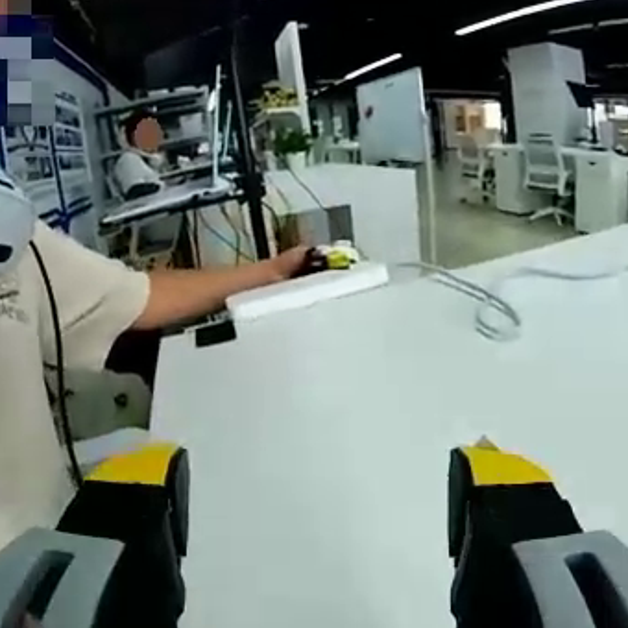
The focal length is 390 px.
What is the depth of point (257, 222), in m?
0.933
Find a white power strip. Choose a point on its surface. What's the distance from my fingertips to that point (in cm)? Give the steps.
Where the fingertips would meet: at (350, 434), depth ≈ 12.8 cm
White power strip: at (333, 283), depth ≈ 53.0 cm
Forward = object depth − fingertip depth = 53.0 − 12.8 = 40.2 cm
Right of the fingertips ≈ 0.9 cm
Down from the fingertips ≈ -4.5 cm
Straight-line distance = √(forward² + right² + down²) = √(40.2² + 0.9² + (-4.5)²) = 40.5 cm
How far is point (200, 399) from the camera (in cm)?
32.6
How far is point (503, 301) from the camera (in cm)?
44.2
